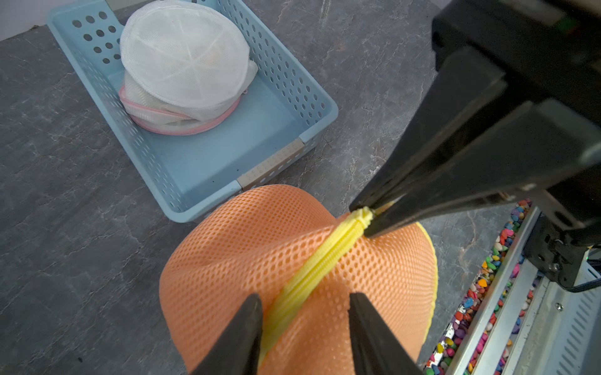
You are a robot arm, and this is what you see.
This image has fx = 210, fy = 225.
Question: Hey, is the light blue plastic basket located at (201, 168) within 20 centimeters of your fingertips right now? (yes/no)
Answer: No.

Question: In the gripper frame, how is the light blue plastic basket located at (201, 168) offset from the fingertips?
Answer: Left 13.8 centimeters / down 2.3 centimeters / forward 20.3 centimeters.

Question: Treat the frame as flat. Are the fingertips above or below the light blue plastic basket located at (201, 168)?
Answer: Below.

